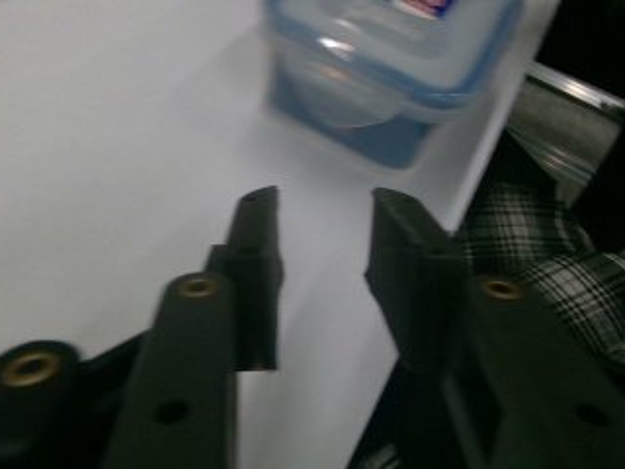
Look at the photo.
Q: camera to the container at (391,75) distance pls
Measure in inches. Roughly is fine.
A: 6
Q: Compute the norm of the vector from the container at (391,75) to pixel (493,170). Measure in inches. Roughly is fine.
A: 8
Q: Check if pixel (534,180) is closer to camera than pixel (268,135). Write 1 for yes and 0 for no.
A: 0
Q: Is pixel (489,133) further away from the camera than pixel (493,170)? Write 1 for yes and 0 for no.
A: 0
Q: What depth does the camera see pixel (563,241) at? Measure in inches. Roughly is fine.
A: 12
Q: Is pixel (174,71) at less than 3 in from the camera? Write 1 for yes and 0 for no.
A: 0
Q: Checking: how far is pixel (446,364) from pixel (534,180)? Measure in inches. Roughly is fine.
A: 12
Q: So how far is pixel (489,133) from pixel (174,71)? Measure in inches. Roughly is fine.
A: 7
